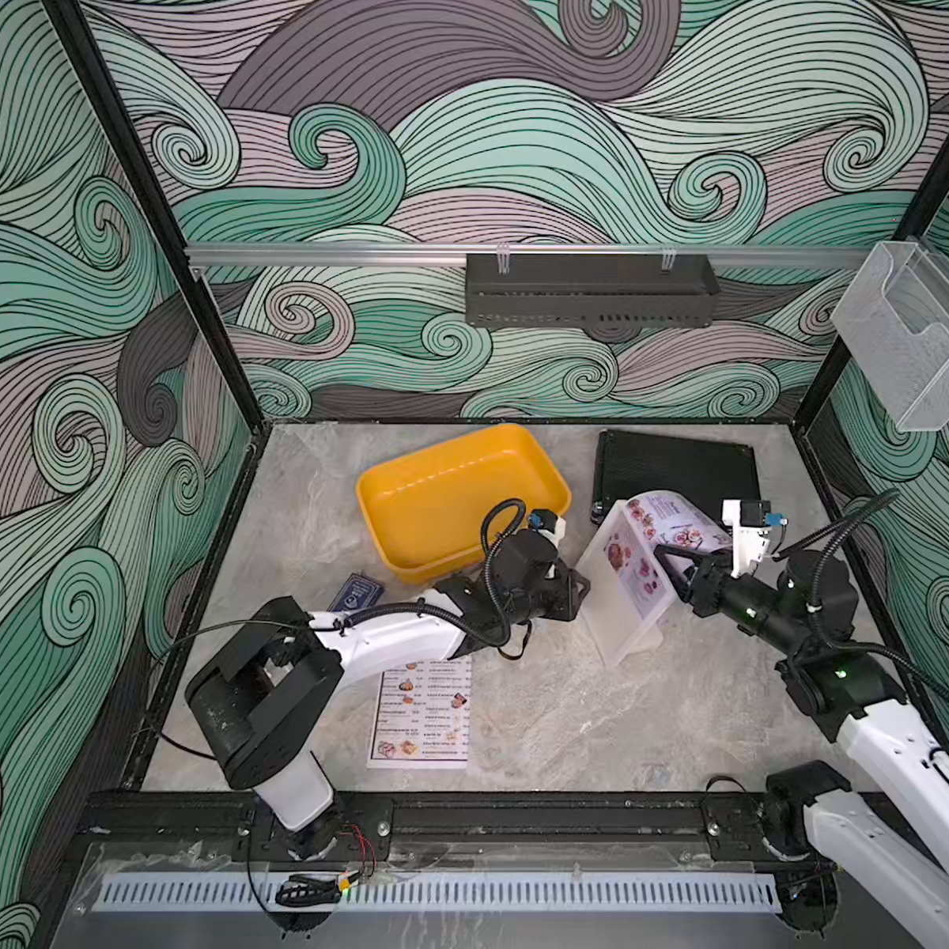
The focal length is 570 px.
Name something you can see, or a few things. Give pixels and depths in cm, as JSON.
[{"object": "dim sum menu sheet", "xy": [423, 709], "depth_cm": 85.2}, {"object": "blue playing card box", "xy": [357, 592], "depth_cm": 95.5}, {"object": "white slotted cable duct", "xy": [463, 891], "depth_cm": 71.1}, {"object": "black base mounting rail", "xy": [121, 818], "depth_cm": 77.6}]
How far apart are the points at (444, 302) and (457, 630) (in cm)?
67.2
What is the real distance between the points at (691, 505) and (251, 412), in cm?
91.9
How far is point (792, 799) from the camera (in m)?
0.65
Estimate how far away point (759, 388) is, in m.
1.23
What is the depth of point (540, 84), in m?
0.79
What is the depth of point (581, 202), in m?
0.92
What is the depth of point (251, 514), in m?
1.08
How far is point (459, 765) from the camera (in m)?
0.80
